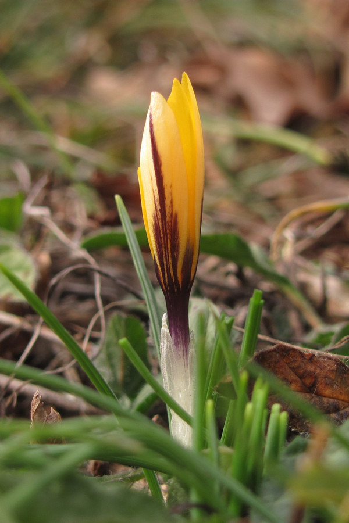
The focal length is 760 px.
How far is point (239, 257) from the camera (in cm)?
23.6
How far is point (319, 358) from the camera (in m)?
0.165
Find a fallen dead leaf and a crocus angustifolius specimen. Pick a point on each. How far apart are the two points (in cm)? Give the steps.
Fallen dead leaf: at (42, 413), depth ≈ 16.8 cm
Crocus angustifolius specimen: at (173, 226), depth ≈ 15.6 cm
Difference in the image plane ≈ 5.0 cm
Depth difference = 16.8 − 15.6 = 1.2 cm
Distance = √(difference in the image plane² + depth difference²) = √(5.0² + 1.2²) = 5.1 cm
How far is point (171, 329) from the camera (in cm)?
16.5
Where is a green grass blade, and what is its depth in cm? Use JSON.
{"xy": [141, 272], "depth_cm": 18.1}
